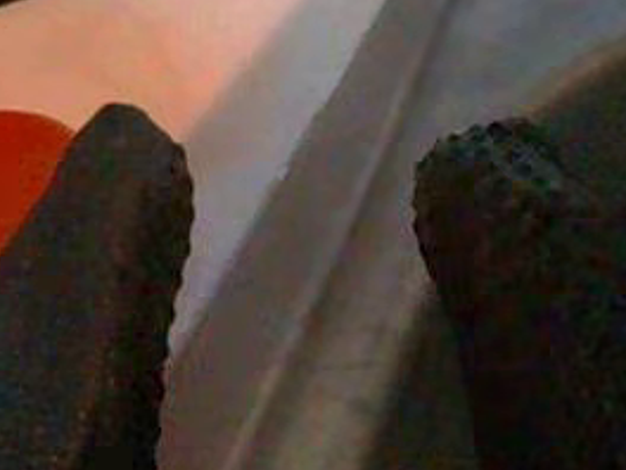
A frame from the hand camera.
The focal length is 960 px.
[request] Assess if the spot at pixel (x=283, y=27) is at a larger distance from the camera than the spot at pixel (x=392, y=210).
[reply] Yep.
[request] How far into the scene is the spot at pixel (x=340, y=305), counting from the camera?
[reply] 16.7 centimeters.
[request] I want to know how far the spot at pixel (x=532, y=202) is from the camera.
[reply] 8.3 centimeters.
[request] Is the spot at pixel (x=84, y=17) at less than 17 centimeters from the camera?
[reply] Nope.
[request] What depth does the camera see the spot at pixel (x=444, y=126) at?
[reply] 20.8 centimeters.
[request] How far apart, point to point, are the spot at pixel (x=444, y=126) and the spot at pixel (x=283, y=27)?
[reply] 8.1 centimeters.
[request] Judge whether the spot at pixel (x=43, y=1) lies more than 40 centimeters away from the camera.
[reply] Nope.
